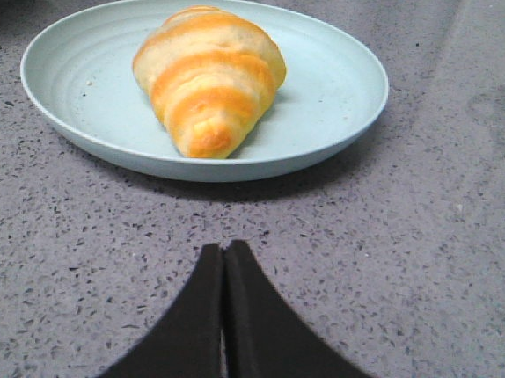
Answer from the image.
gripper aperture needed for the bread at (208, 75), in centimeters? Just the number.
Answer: 7.7
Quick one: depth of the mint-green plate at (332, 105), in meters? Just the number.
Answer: 0.261
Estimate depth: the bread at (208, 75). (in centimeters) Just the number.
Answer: 21.6
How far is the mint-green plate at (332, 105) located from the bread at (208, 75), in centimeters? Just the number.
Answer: 8.6
